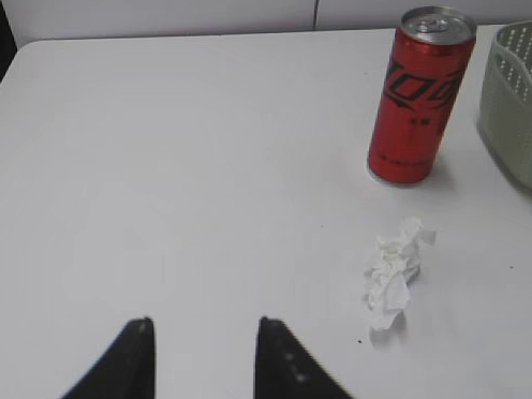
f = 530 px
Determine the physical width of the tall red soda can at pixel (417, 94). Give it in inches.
~2.1 inches.

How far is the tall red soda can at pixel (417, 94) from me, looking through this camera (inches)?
~15.8 inches.

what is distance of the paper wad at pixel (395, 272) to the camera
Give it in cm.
~37.6 centimeters.

